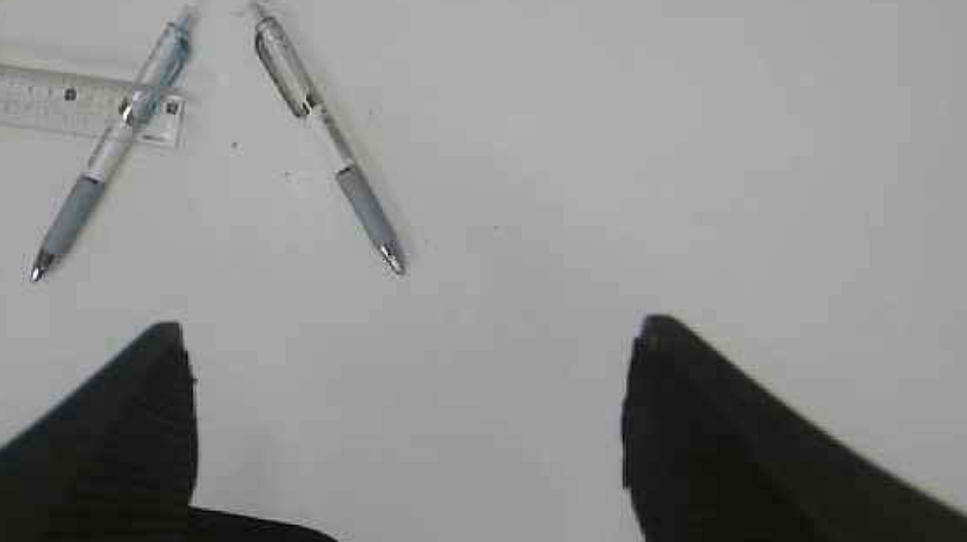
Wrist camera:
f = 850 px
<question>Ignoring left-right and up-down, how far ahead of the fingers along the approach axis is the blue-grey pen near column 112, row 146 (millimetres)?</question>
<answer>281 mm.</answer>
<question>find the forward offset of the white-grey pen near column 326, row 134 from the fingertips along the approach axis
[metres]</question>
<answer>0.273 m.</answer>
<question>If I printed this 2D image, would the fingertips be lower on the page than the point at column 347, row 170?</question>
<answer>Yes.</answer>
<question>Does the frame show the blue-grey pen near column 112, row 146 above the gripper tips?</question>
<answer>Yes.</answer>
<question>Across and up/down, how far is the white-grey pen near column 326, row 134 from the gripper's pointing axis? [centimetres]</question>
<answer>3.3 cm left and 8.0 cm down.</answer>
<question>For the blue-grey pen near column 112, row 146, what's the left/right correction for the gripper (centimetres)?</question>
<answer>13.5 cm left.</answer>
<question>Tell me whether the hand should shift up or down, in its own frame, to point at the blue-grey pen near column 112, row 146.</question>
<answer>Down.</answer>
